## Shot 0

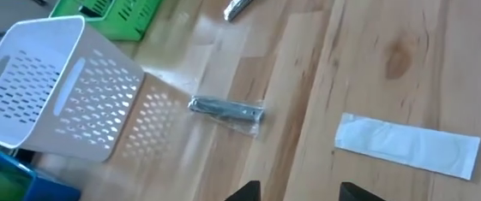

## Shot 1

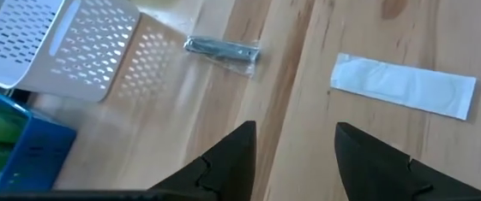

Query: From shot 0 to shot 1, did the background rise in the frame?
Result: yes
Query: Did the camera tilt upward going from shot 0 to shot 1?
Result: no
